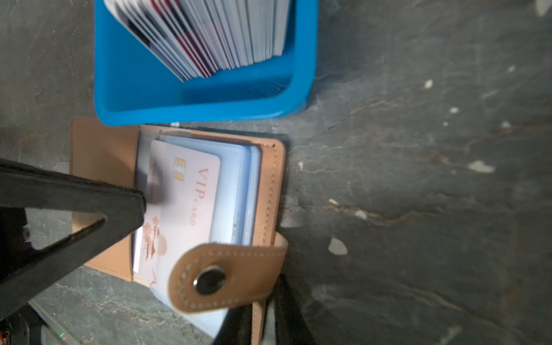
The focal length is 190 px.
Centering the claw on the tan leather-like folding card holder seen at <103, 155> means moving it 113 mm left and 39 mm up.
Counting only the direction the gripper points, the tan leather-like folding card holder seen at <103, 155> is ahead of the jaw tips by 60 mm.
